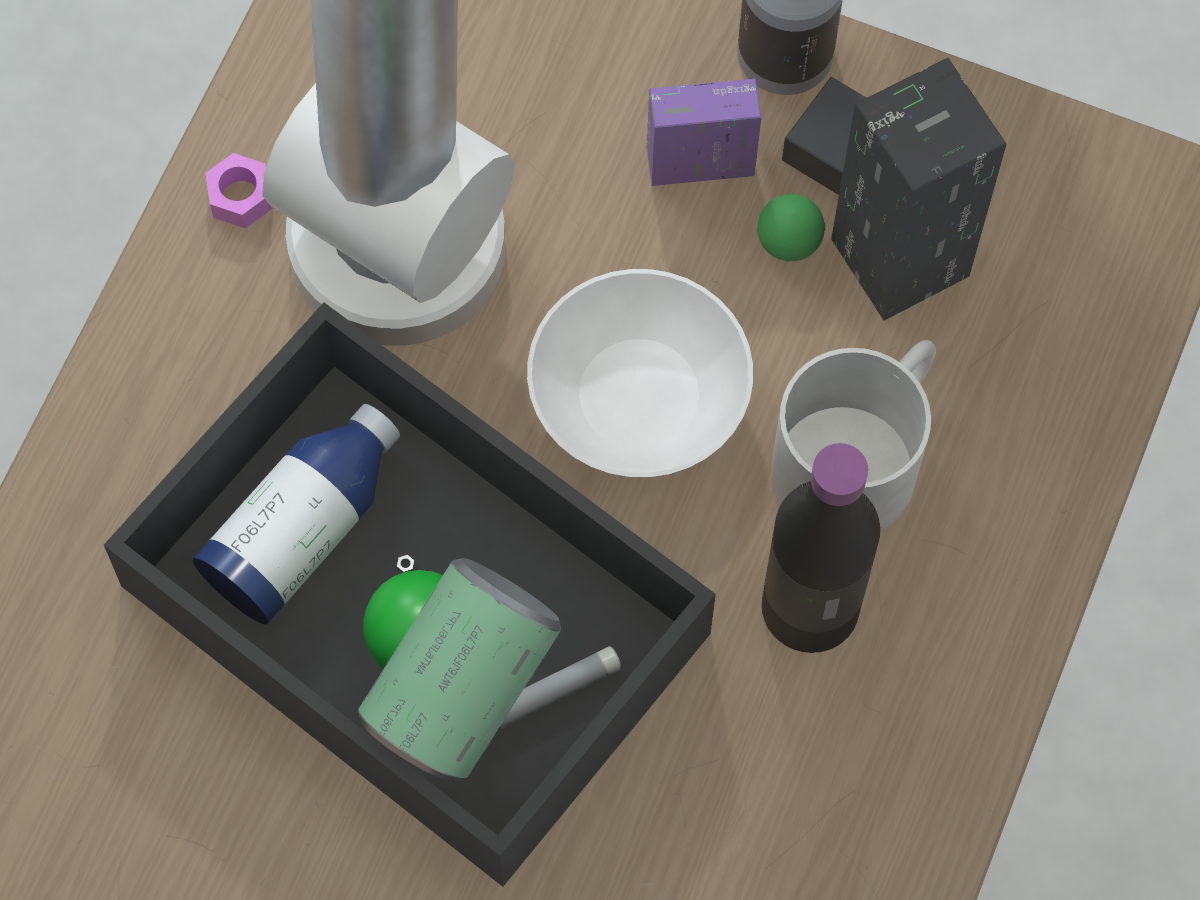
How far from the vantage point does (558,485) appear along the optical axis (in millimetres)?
1820

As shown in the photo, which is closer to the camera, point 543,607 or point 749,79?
point 543,607

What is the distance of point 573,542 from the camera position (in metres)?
1.877

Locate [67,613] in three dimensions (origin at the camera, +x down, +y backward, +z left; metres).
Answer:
(0.099, -1.868, 0.324)

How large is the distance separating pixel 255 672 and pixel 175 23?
1365 millimetres

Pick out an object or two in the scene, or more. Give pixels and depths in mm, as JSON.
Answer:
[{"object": "ball", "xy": [791, 227], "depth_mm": 1921}, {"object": "nut", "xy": [233, 174], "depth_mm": 1966}]

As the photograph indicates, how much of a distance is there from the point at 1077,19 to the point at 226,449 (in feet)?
4.718

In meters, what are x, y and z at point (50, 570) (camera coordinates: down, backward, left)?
(0.074, -1.878, 0.336)

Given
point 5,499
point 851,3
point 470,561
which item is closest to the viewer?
point 470,561

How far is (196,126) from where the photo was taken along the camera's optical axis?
1.990 metres

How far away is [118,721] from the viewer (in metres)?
1.843

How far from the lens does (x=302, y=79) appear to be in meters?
2.004

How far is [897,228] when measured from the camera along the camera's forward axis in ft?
6.001

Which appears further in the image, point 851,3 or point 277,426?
point 851,3

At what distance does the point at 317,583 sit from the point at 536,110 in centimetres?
35.1

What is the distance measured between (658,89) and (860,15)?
1167mm

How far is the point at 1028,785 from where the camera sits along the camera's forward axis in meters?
2.751

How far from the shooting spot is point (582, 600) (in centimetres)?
187.0
